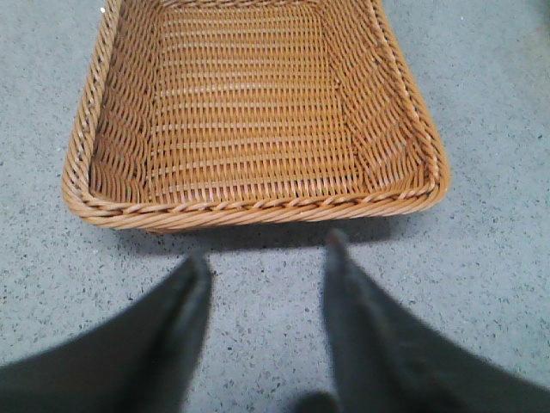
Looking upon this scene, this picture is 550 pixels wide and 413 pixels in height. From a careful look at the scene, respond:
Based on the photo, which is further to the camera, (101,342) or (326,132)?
(326,132)

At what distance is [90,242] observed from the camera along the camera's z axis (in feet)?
0.997

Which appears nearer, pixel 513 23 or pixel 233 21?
pixel 233 21

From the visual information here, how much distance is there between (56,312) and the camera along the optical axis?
0.273 m

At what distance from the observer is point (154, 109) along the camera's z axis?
36.9cm

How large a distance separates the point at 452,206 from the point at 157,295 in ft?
0.972

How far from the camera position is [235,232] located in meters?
0.312

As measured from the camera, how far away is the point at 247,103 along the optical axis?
1.227ft

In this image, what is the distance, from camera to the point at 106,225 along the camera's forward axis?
0.782 ft

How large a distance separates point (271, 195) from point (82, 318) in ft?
0.493

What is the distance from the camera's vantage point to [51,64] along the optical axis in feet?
1.367

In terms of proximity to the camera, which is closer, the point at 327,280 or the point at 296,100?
the point at 327,280

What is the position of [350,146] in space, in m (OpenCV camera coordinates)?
(0.062, -0.034, 0.350)

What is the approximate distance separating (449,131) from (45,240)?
346 millimetres

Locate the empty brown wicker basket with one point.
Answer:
(258, 204)

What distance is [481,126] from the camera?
0.395m

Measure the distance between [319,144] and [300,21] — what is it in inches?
7.02

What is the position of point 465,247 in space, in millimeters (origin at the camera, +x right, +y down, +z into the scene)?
(141, 45, 316)
